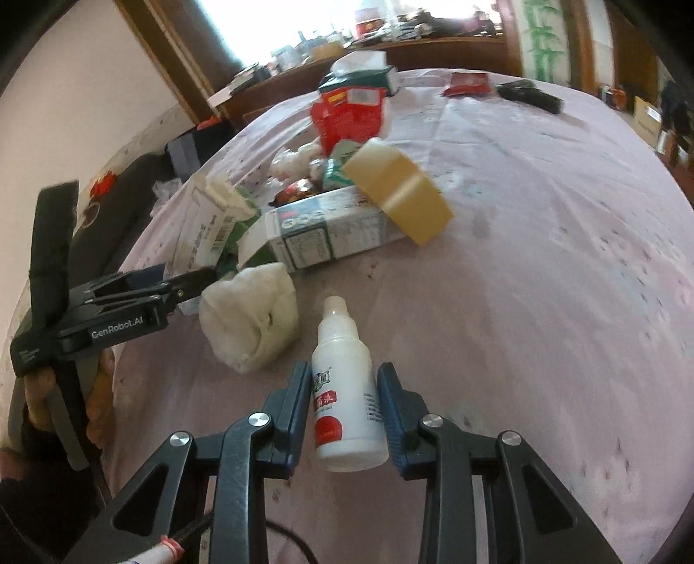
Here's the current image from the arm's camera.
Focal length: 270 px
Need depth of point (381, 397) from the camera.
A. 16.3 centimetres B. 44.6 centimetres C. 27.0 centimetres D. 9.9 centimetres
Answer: D
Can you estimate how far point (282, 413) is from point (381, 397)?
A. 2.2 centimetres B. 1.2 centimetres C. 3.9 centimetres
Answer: C
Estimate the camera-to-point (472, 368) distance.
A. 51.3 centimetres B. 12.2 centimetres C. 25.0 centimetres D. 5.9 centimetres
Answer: B
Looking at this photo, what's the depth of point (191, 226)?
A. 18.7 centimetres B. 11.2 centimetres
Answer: A
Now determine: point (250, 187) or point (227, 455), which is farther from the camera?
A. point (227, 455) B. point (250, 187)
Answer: B
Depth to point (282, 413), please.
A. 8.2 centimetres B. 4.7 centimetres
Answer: A
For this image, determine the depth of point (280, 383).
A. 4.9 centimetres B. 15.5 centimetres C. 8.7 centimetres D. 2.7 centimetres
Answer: B
